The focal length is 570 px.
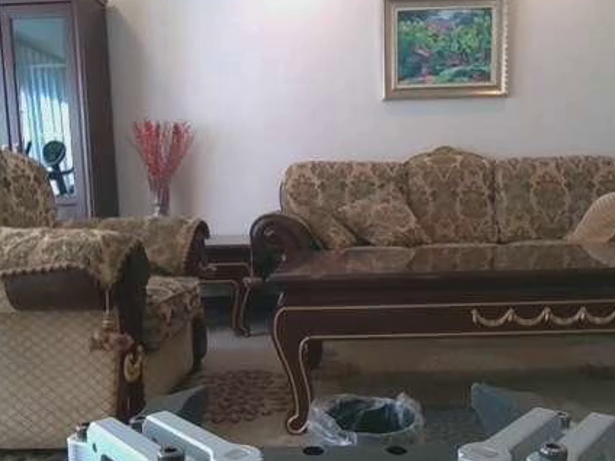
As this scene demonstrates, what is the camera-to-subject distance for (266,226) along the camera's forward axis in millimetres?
2970

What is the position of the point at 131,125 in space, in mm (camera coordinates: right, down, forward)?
(-1194, -708, 3934)

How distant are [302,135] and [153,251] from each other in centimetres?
181.5

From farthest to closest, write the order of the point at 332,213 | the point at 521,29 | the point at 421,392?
1. the point at 521,29
2. the point at 332,213
3. the point at 421,392

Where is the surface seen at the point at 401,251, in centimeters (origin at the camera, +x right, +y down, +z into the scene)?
(41.0, 9.5, 250.0)

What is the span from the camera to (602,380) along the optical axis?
221.9 cm

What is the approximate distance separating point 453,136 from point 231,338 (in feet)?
6.492

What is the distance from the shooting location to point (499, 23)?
3.756 m

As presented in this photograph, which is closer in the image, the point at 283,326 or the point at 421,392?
the point at 283,326

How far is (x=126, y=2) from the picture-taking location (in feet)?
12.783

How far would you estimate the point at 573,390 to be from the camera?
6.928 feet

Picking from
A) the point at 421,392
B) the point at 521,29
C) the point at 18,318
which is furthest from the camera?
the point at 521,29

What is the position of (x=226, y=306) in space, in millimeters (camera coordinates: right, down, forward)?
(-537, 514, 3816)

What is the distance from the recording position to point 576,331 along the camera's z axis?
1741 millimetres

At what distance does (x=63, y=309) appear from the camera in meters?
1.522

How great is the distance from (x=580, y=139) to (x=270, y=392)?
109.85 inches

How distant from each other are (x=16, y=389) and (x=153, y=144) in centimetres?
231.2

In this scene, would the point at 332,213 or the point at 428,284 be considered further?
the point at 332,213

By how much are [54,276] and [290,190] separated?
87.55 inches

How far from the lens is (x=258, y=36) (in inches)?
152.08

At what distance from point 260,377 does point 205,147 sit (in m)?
1.989

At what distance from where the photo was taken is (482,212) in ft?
11.520
